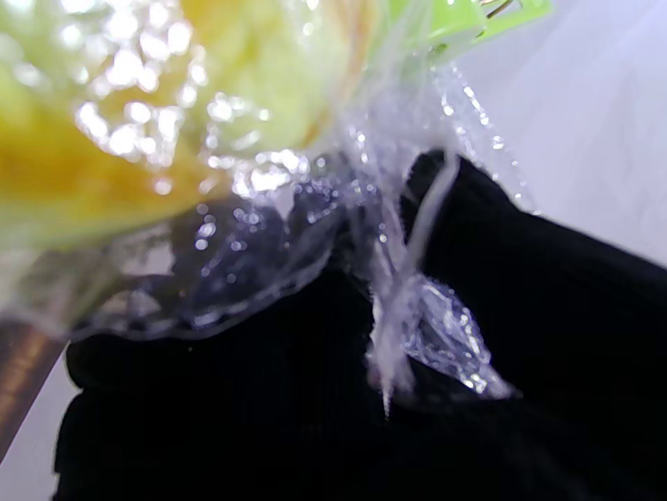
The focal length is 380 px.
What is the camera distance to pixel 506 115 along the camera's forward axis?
1.632 ft

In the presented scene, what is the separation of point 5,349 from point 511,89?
650 millimetres

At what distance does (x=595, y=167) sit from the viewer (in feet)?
1.707

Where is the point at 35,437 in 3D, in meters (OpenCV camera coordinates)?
(-0.305, 0.191, 0.358)

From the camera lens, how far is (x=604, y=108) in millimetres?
526

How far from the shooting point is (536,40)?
51.1 centimetres

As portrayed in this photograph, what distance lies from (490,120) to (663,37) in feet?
0.951

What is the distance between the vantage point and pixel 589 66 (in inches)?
20.65

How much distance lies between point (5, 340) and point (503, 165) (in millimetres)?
595

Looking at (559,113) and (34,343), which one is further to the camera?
(559,113)

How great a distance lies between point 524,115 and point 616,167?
0.143m

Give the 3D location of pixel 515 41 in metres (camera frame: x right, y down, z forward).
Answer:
(0.231, -0.267, 0.505)

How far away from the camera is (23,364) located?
1.169 ft

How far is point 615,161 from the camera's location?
0.527 meters

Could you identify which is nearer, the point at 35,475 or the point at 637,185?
the point at 35,475

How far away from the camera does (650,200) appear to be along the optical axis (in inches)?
21.14
